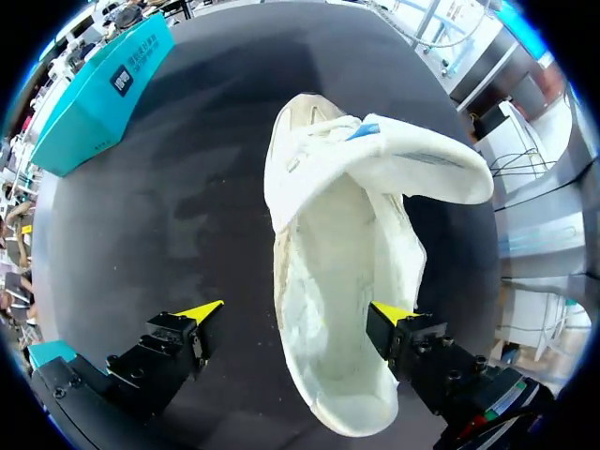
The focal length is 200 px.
the spot at (x=213, y=275) further than 500 mm from cam

no

the spot at (x=204, y=105) further than 100 mm from cam

yes

the spot at (x=277, y=106) further than 400 mm from cam

no

the spot at (x=262, y=72) further than 110 mm from cam

yes

the spot at (x=156, y=165) further than 100 mm from cam

yes

the spot at (x=445, y=301) further than 470 mm from cam

no

What depth does the camera see the spot at (x=217, y=221) at, in mm?

199

In three-dimensional space, how far apart are the spot at (x=262, y=72) and the spot at (x=217, y=221), in mm?

248

